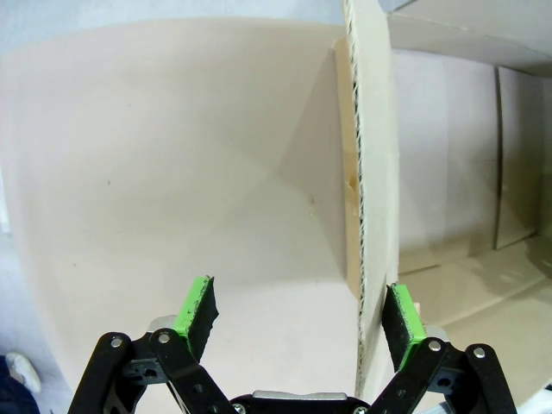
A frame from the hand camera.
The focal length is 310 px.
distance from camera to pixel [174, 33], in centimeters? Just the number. 23.6
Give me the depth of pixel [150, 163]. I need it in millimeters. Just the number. 264
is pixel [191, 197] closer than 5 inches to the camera No
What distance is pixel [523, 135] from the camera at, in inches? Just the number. 13.1
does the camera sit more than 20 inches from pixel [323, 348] No
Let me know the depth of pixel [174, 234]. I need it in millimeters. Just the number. 286
